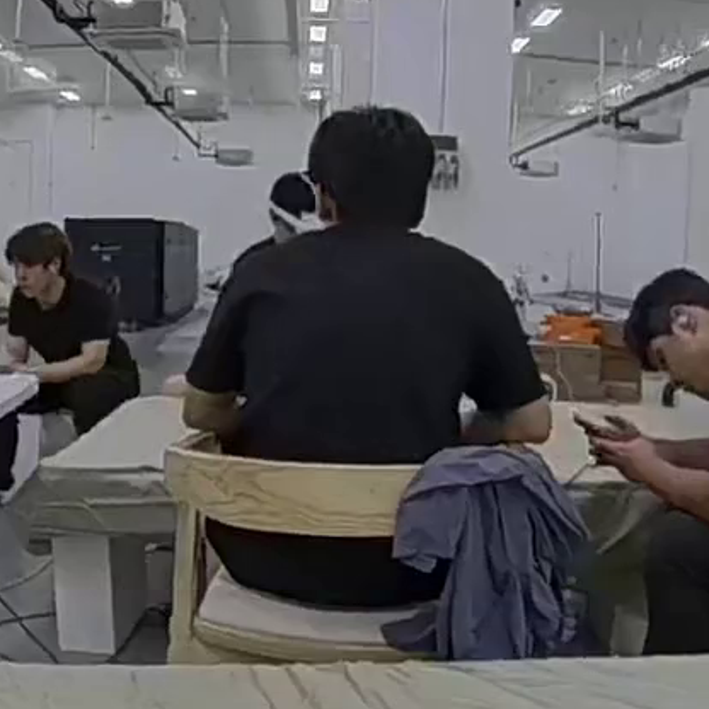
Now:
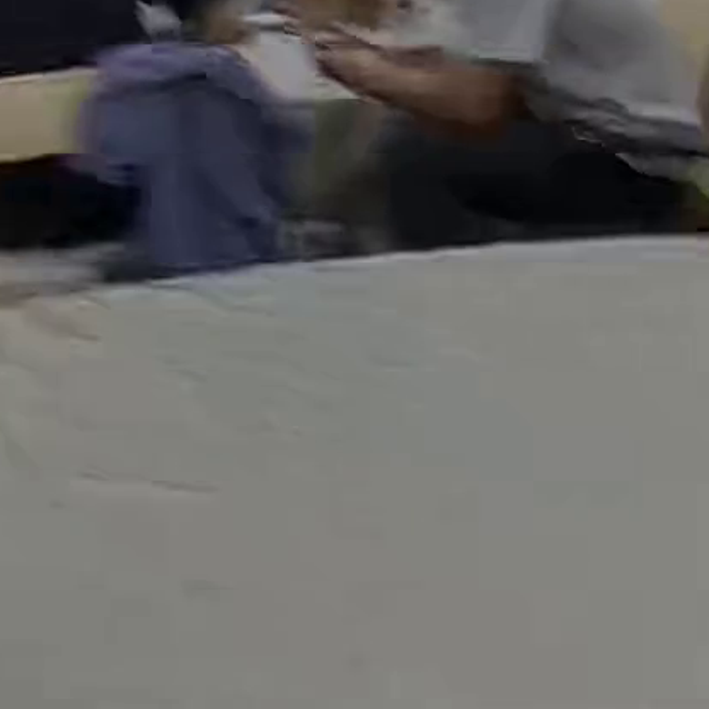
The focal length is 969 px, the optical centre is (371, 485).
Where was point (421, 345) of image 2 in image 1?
out of view
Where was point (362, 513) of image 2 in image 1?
out of view
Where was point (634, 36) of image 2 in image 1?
out of view
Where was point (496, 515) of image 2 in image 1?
out of view
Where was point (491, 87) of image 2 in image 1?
out of view
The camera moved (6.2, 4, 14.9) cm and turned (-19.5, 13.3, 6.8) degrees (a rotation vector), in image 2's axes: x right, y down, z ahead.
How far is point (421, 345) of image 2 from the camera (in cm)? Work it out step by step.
In image 1: out of view, so can't triangulate
Depth by eye ~ 90.4 cm
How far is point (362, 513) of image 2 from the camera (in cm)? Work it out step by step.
In image 1: out of view, so can't triangulate
Depth by eye ~ 67.3 cm
